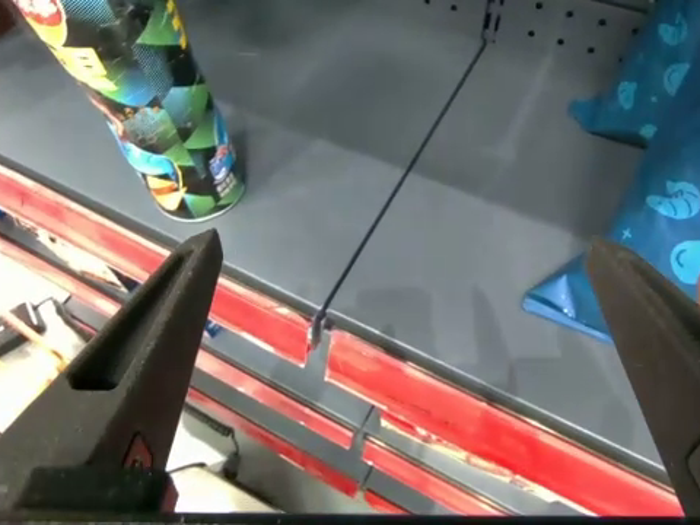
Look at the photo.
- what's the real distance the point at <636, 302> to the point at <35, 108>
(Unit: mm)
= 464
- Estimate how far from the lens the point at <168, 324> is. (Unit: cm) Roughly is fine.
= 9
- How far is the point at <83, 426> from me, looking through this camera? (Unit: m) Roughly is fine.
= 0.07
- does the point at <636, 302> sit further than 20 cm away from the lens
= No.
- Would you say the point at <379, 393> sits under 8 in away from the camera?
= No.
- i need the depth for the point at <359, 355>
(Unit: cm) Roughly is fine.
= 29
